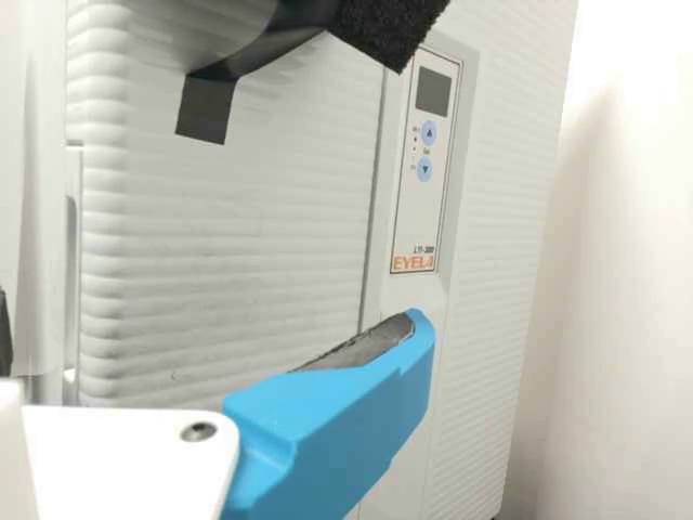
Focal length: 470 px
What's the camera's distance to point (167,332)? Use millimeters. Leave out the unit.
179
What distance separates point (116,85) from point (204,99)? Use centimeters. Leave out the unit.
2.9
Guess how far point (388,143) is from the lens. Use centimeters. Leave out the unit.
23.8
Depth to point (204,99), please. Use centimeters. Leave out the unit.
17.5
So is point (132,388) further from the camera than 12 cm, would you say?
Yep.
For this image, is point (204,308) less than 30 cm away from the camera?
Yep.
